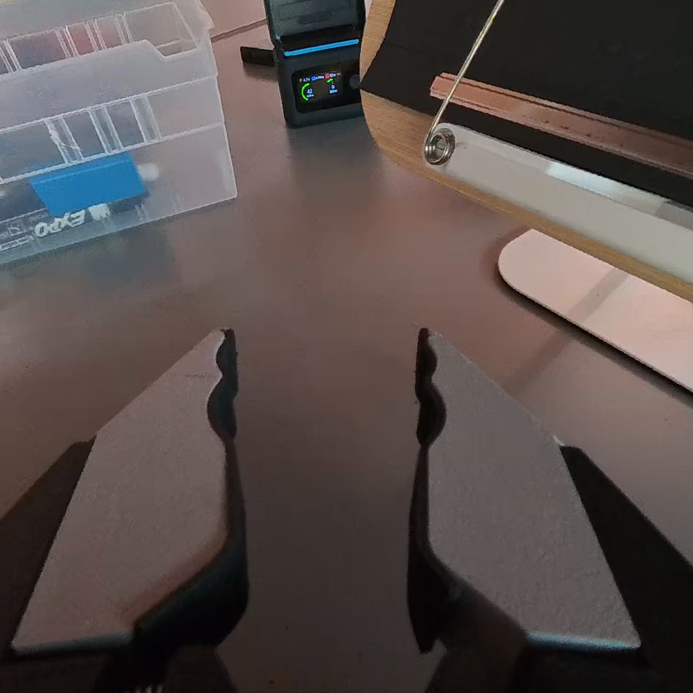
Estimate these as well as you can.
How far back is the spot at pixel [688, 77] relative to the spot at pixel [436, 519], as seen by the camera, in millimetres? That's about 69mm.
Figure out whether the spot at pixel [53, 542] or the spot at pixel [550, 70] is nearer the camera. The spot at pixel [53, 542] is closer.
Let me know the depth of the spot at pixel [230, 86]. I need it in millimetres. Somewhere near 516mm.
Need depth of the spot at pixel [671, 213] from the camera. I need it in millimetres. Somewhere near 141mm.
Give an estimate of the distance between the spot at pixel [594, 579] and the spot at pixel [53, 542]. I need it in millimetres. Looks like 75mm.
